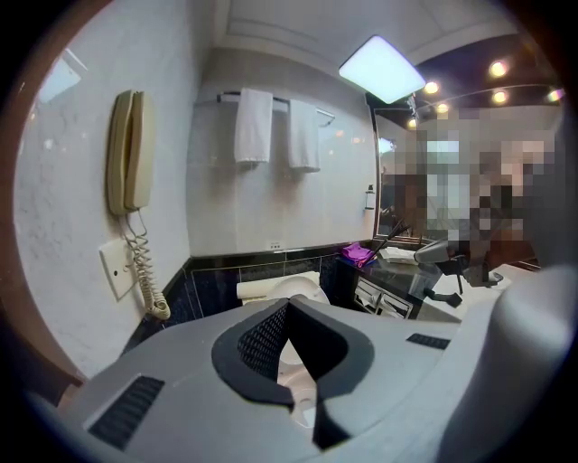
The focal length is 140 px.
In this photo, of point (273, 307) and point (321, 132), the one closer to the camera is point (273, 307).
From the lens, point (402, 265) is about 26.2 in away.
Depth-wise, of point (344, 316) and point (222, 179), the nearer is point (344, 316).
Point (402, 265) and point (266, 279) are 31.4 in apart.
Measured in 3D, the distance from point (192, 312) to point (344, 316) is 26.3 in.
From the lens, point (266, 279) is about 25.9 in away.
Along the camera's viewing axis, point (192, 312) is 18.5 in out.
